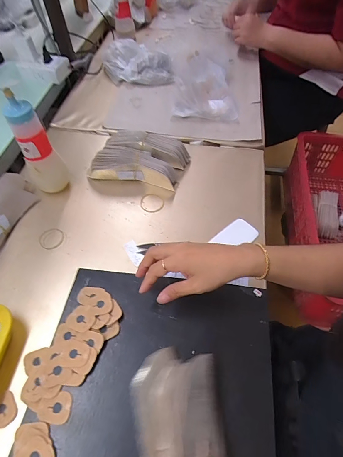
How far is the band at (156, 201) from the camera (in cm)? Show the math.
Edges: (139, 203), (164, 203)
True size: about 5.0 cm
Size in the image = 164 - 139 = 25 px
Focal length: about 270 px
Distance = focal length * true size / size in the image = 270 * 5.0 / 25 = 54.0 cm
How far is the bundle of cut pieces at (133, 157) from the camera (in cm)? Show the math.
Edges: (97, 151), (189, 165)
True size: about 19.8 cm
Size in the image = sqrt((189 - 97)^2 + (165 - 151)^2) = 93 px
Distance = focal length * true size / size in the image = 270 * 19.8 / 93 = 57.5 cm
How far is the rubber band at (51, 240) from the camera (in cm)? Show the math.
Edges: (38, 239), (63, 239)
True size: about 4.6 cm
Size in the image = 63 - 38 = 25 px
Distance = focal length * true size / size in the image = 270 * 4.6 / 25 = 49.7 cm
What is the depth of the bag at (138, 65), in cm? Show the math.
Edges: (103, 60), (171, 64)
True size: about 20.3 cm
Size in the image = sqrt((171 - 103)^2 + (64 - 60)^2) = 68 px
Distance = focal length * true size / size in the image = 270 * 20.3 / 68 = 80.6 cm
